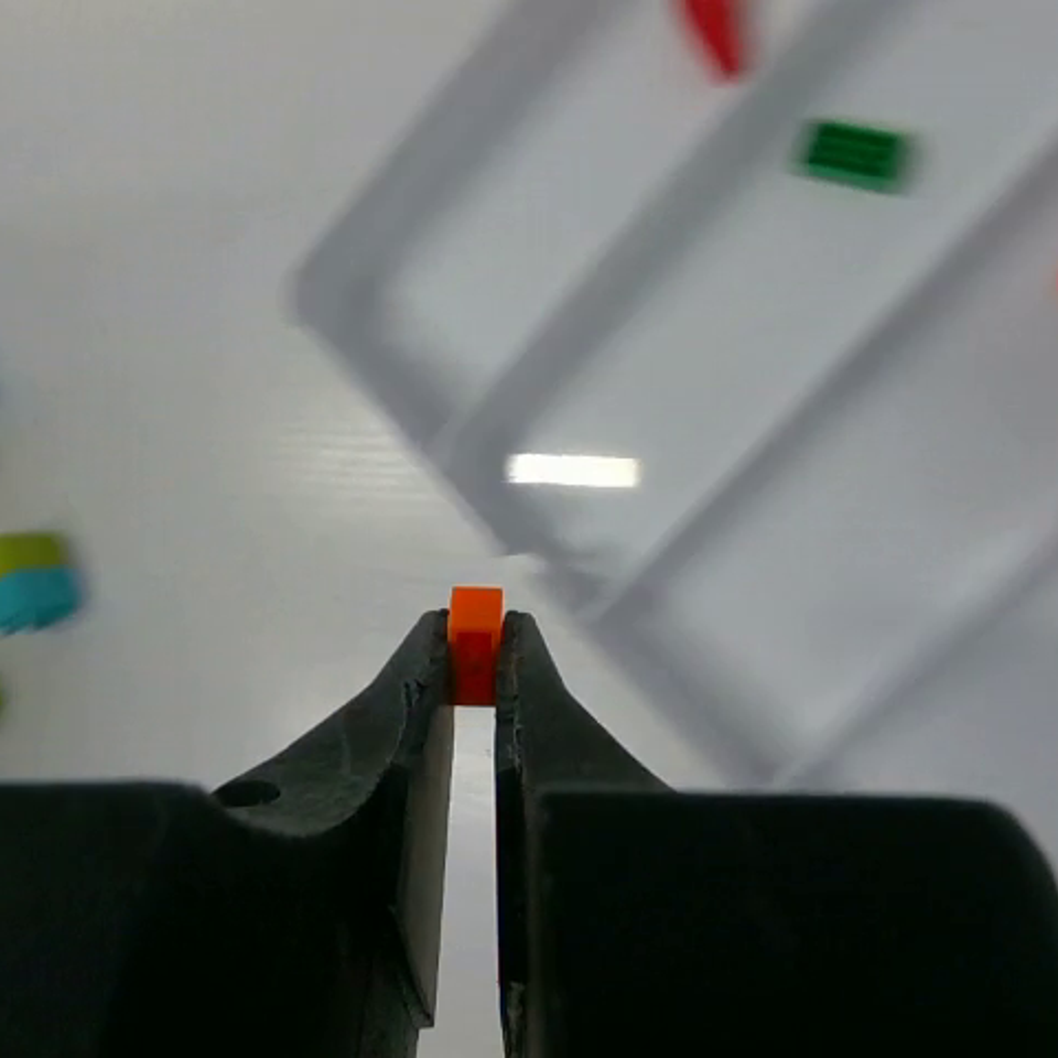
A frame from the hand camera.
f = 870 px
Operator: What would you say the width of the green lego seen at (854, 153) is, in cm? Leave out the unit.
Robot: 1.9
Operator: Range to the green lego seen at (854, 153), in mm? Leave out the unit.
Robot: 278
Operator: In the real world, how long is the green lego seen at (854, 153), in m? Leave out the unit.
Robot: 0.038
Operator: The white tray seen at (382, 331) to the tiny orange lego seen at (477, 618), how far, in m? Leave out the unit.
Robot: 0.246
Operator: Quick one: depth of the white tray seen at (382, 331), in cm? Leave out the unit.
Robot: 35.7
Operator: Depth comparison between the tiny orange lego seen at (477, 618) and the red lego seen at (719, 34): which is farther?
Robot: red lego
